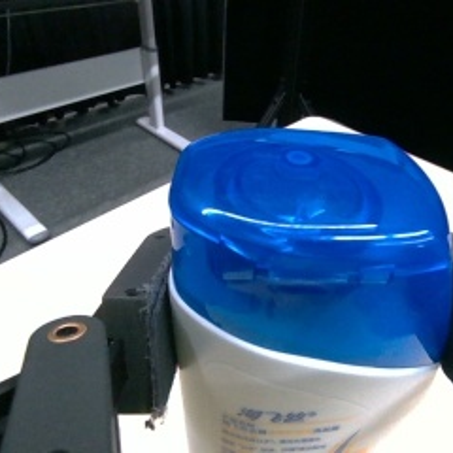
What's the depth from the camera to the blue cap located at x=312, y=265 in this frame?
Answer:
The distance between the lens and the blue cap located at x=312, y=265 is 65 millimetres.
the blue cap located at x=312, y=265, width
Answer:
The breadth of the blue cap located at x=312, y=265 is about 49 millimetres.
